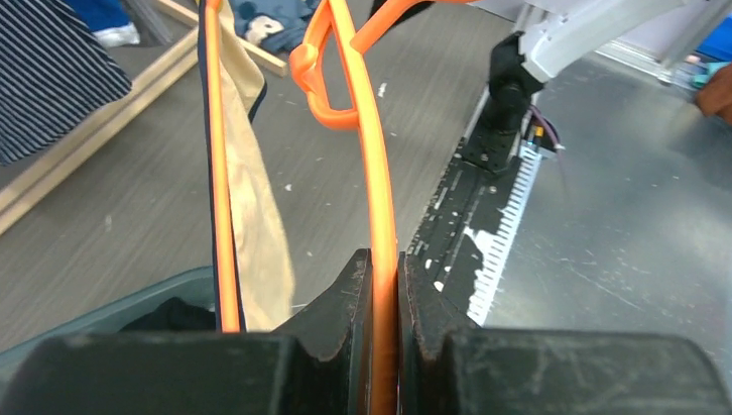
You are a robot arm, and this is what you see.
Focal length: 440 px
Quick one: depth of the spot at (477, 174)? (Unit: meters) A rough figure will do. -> I'd estimate 0.67 m.
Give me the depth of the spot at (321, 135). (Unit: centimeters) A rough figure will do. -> The camera is 68 cm from the spot at (321, 135).
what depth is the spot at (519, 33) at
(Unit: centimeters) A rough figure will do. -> Close to 59 cm.
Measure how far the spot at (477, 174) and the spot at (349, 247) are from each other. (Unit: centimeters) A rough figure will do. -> roughly 23 cm
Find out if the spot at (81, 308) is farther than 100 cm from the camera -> nope
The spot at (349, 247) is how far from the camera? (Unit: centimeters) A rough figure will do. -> Depth: 60 cm.
